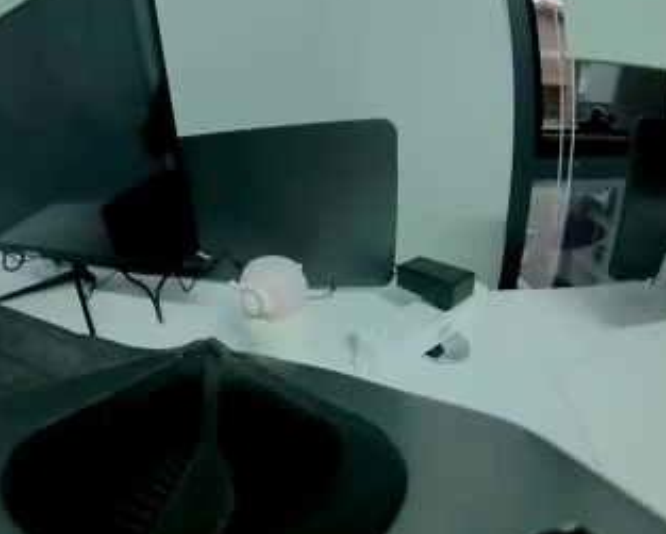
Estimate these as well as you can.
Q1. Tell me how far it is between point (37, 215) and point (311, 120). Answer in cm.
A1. approximately 49.8 cm

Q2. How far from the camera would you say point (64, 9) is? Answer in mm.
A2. approximately 183 mm

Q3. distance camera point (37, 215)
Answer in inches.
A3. approximately 12.6 in

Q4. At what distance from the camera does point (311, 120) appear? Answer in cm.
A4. approximately 56.2 cm

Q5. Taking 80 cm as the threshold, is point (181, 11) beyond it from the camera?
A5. no

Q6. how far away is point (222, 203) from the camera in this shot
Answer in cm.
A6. approximately 44.0 cm

